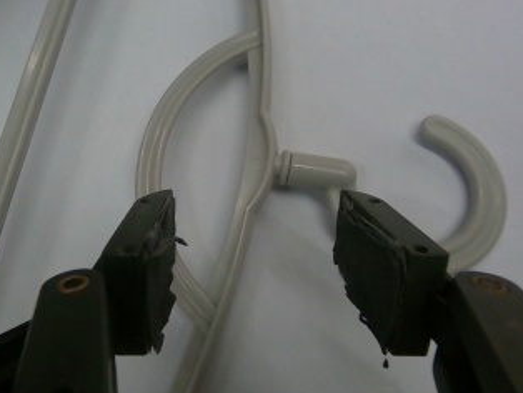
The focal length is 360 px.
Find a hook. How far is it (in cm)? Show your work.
Position in the image: (483, 189)
Edges: (455, 123), (480, 260)
Size in pixels = sqrt((480 - 455)^2 + (260 - 123)^2) = 139 px
Physical size: about 5.3 cm
Depth = focal length * physical size / size in pixels = 360 * 5.3 / 139 = 13.7 cm
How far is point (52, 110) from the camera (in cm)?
16.4
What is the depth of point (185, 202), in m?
0.15
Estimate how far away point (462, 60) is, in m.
0.15
